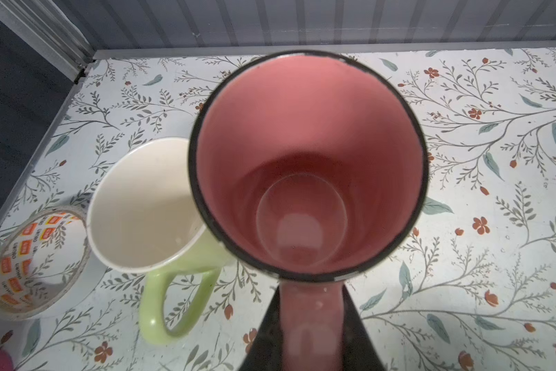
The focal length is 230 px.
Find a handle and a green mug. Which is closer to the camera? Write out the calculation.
Handle: pixel (156, 332), depth ~ 12.9 cm
Green mug: pixel (149, 234), depth ~ 18.1 cm
Depths: 12.9 < 18.1
Closer to the camera: handle
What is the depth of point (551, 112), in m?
0.284
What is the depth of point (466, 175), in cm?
25.4
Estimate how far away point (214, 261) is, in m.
0.178
